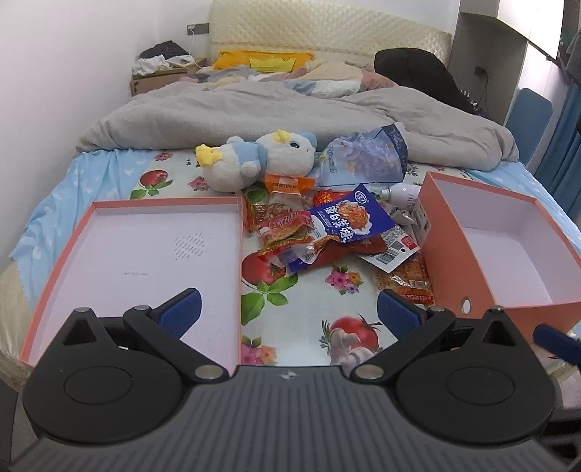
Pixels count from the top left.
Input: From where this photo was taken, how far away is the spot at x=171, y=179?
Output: About 0.570 m.
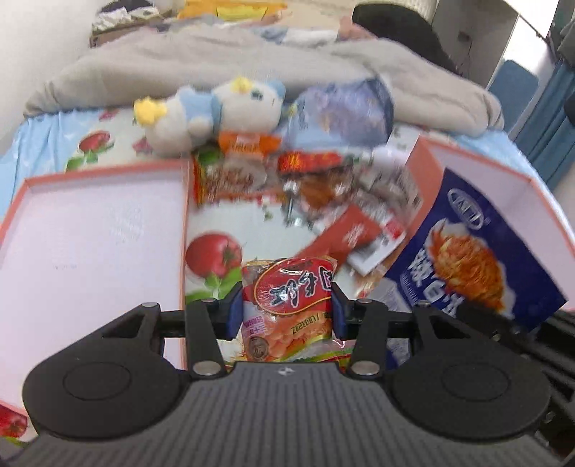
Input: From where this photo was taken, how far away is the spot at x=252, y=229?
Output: About 0.348 m.
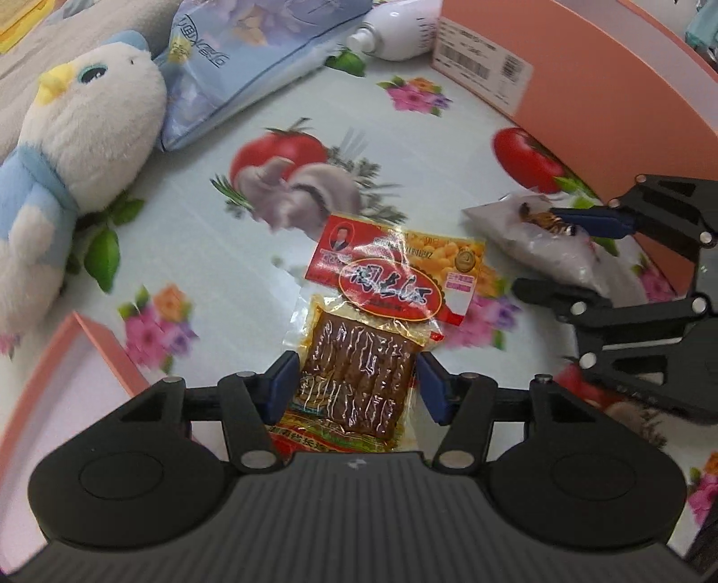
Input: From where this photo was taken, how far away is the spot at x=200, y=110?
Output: About 0.195 m.
